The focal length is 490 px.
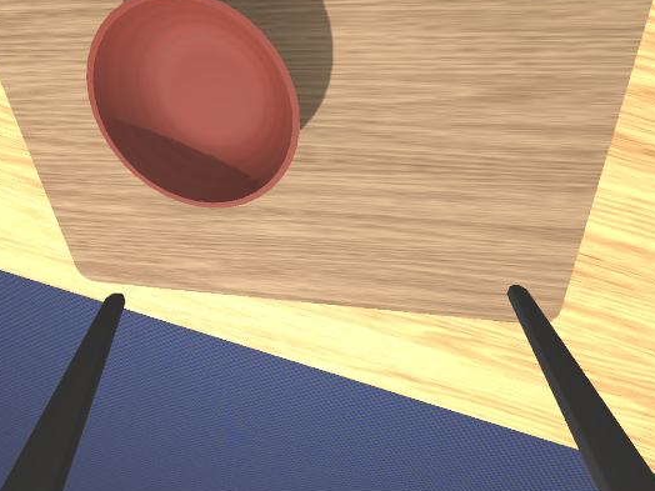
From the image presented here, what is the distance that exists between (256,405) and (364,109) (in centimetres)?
145.3

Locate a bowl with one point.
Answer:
[193,98]

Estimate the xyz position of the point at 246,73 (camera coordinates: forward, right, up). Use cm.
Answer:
(21.4, -3.6, 7.7)

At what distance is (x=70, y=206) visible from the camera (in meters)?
0.283

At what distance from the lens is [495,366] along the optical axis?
0.975ft

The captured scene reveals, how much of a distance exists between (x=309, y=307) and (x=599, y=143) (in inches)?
6.85

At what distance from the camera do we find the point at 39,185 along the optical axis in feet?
0.917

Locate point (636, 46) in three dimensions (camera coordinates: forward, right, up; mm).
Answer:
(186, 117, 75)

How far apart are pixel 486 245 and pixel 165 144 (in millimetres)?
168

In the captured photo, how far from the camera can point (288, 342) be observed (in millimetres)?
319

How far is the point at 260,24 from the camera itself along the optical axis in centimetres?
20.4

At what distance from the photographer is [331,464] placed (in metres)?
1.647

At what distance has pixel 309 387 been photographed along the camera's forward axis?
144.0cm

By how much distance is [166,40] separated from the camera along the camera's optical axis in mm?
209

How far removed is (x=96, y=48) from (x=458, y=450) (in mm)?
1532
